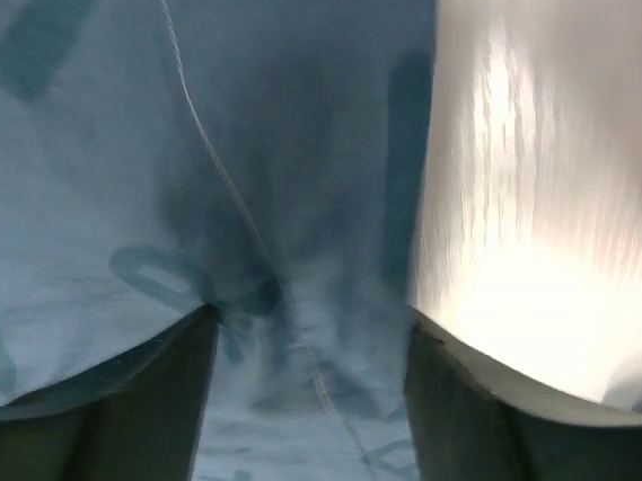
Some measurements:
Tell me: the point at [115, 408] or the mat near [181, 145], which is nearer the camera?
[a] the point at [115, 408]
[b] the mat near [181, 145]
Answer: a
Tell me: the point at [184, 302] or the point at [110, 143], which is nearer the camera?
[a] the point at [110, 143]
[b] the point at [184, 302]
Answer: a
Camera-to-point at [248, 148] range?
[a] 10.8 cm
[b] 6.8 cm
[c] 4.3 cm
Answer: a
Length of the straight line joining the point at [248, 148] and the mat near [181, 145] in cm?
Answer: 1.7 cm
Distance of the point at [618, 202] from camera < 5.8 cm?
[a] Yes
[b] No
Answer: b
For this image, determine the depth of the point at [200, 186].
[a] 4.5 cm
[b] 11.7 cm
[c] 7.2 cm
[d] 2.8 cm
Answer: b
